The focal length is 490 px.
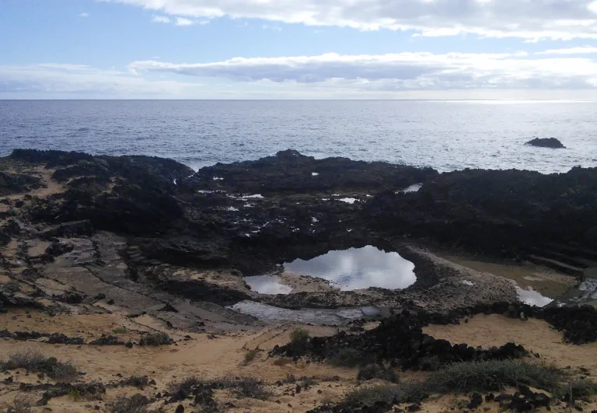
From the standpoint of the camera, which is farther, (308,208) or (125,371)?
(308,208)

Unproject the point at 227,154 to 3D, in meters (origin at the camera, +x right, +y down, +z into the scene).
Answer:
(-9.83, -7.20, 67.12)

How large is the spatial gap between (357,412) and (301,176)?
32358 mm

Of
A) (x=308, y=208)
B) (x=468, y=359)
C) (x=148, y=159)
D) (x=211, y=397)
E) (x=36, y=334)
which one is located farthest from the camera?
(x=148, y=159)

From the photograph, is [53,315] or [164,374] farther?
[53,315]

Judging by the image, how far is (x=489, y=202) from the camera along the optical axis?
94.1ft

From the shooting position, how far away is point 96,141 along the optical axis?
77.5 meters

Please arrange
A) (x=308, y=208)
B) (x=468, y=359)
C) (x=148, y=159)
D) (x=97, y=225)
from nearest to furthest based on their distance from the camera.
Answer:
(x=468, y=359)
(x=97, y=225)
(x=308, y=208)
(x=148, y=159)

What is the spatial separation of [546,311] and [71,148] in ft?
217

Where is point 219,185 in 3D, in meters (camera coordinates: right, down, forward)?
(-6.58, -1.75, 40.47)

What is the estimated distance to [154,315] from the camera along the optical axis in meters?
16.9

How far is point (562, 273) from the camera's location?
2234cm

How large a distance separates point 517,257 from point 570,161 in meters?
42.7

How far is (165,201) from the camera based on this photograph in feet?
95.6

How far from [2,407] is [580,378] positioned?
11.2 meters

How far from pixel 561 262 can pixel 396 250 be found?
788cm

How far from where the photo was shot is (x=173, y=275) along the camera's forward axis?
70.0 feet

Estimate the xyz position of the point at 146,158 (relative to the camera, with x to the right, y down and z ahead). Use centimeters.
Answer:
(-1504, -477, 4806)

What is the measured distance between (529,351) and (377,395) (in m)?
5.40

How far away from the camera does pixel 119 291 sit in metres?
18.9

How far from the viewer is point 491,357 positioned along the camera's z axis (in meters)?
11.6

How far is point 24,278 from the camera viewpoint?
18.7 metres

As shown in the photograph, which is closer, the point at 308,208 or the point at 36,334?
the point at 36,334
